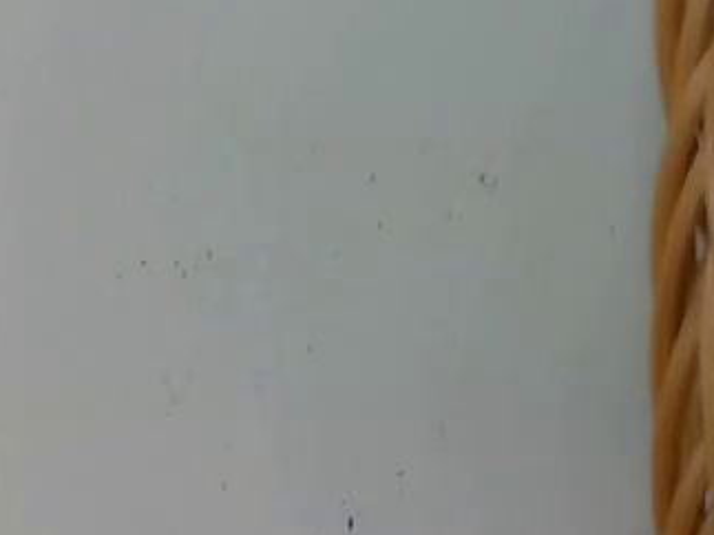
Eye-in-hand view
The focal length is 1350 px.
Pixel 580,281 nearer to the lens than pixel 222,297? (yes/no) no
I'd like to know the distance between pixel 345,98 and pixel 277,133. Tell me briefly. roughly 14 millimetres
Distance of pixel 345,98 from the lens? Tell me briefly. 219 millimetres or so.
